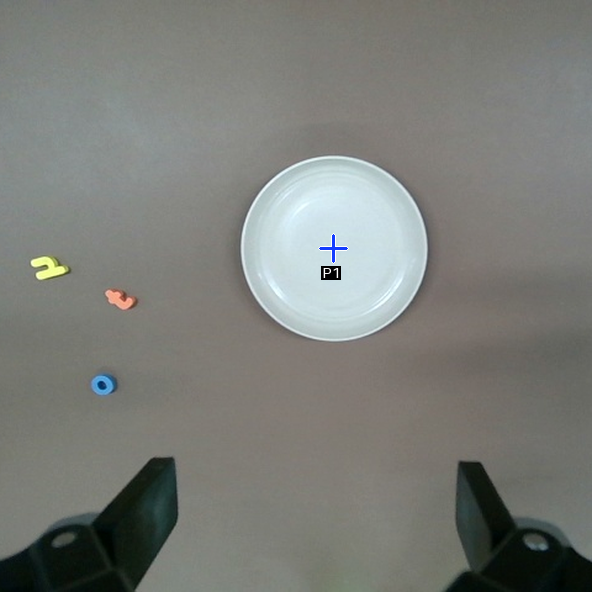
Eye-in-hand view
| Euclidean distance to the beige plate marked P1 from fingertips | 0.383 m. |
